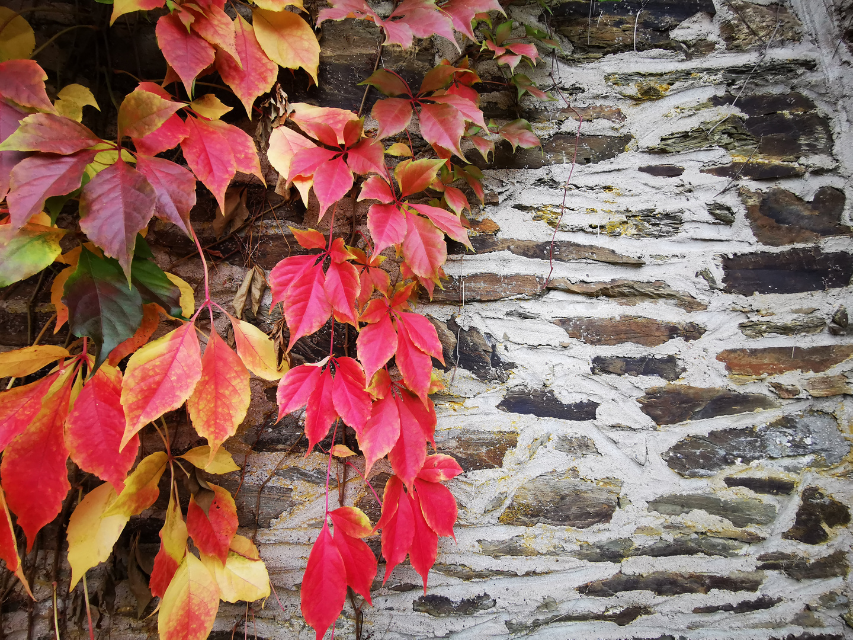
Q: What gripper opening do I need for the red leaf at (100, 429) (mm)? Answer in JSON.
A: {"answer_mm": 55}
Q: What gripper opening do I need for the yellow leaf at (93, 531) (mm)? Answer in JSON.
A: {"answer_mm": 46}
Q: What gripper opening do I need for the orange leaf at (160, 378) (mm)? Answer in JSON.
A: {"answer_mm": 50}
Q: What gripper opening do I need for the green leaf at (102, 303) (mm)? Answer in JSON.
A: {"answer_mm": 54}
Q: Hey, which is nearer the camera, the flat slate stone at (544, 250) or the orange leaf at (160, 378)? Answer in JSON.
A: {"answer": "orange leaf"}
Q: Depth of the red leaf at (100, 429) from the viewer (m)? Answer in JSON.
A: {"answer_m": 0.354}
